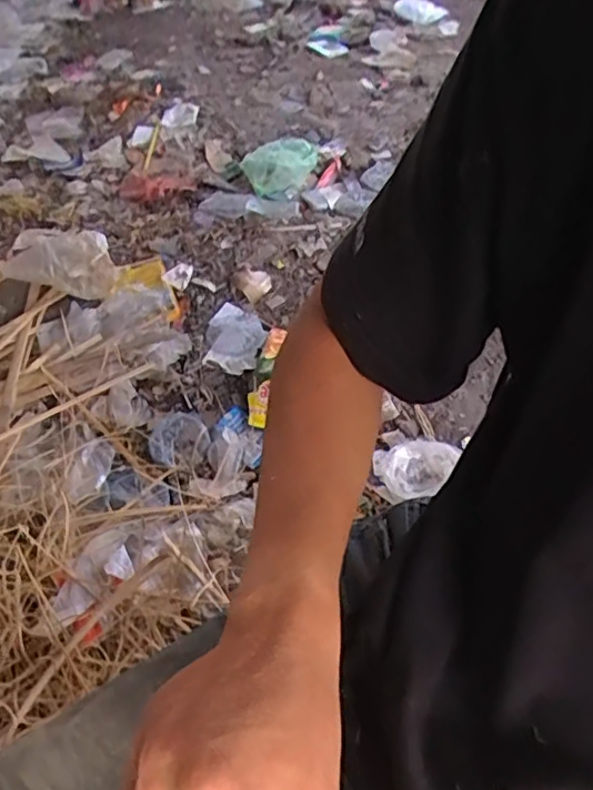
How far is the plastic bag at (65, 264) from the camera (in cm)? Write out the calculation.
Edges: (12, 245), (118, 274)
Actual span ≈ 20.3 cm
Span in pixels = √((118 - 12)² + (274 - 245)²) = 110 px
Focal length ≈ 620 px
Distance from the camera = focal length × actual span / span in pixels = 620 × 20.3 / 110 = 114.4 cm
